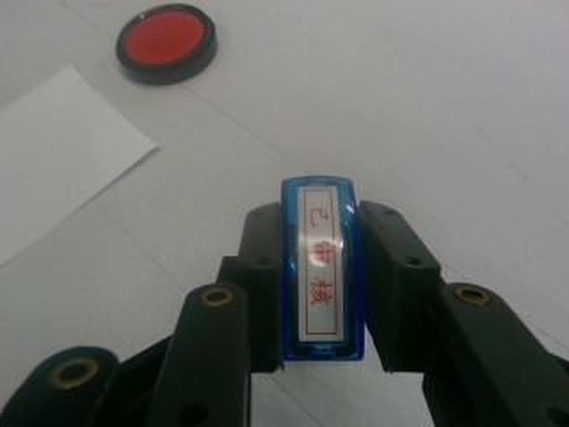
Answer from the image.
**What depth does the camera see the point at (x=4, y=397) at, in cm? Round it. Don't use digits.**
Seventeen centimetres

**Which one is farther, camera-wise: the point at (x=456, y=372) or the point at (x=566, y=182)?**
The point at (x=566, y=182)

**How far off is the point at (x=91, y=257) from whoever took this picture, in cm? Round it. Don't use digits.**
Twenty centimetres

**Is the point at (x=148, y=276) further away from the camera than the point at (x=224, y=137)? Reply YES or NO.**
NO

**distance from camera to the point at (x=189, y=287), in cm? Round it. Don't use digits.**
Nineteen centimetres

